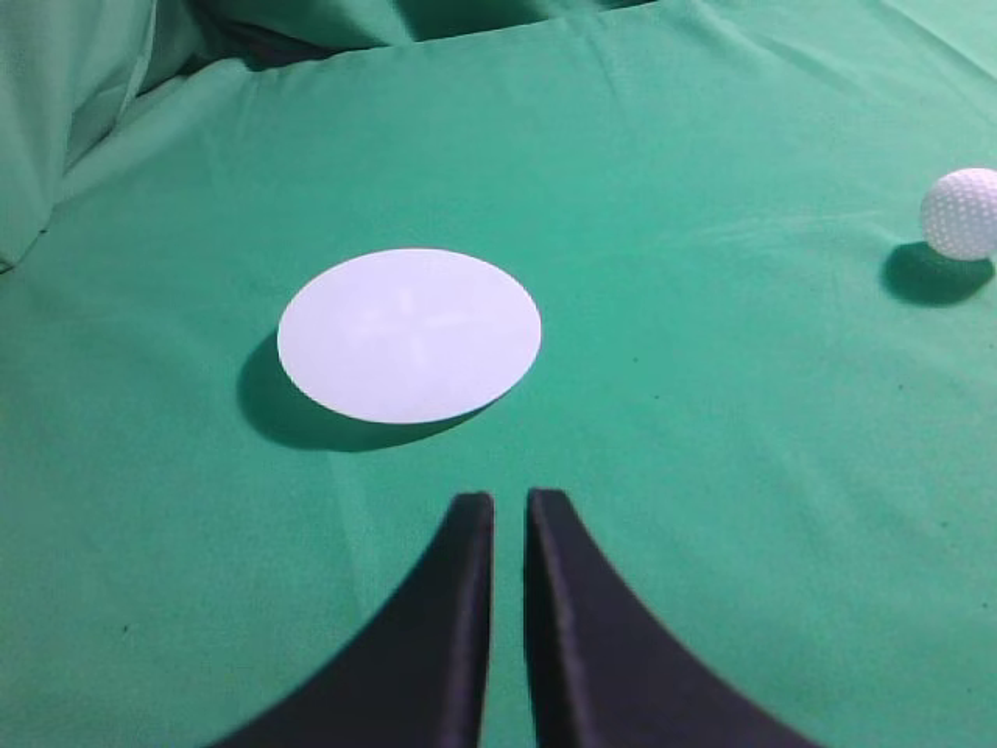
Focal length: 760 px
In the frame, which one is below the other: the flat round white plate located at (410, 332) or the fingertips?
The fingertips.
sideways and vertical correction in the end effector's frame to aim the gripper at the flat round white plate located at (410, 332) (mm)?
Left: 44mm; down: 47mm.
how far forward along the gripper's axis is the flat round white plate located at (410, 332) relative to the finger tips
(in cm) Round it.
~23cm.
